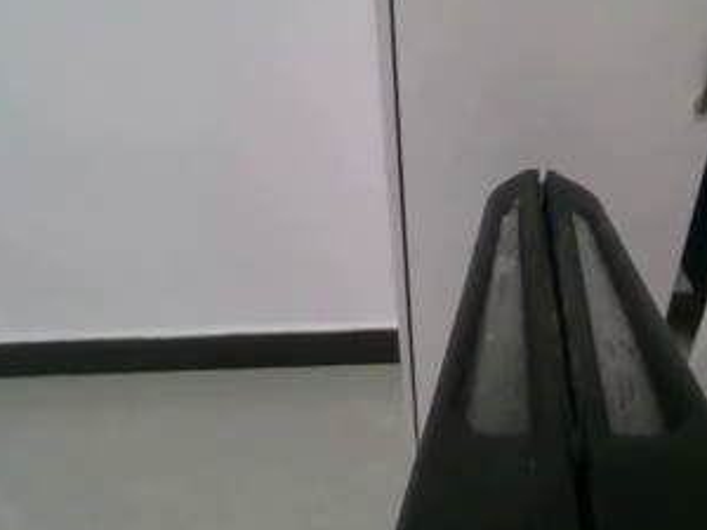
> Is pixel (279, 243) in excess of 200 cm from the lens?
Nope.
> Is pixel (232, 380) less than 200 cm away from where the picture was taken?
Yep.
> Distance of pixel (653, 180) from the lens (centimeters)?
56.4 cm.
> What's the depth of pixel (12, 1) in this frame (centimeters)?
77.5 cm.
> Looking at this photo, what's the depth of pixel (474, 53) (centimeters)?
49.0 cm.
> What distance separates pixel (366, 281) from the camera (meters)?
1.012 m.
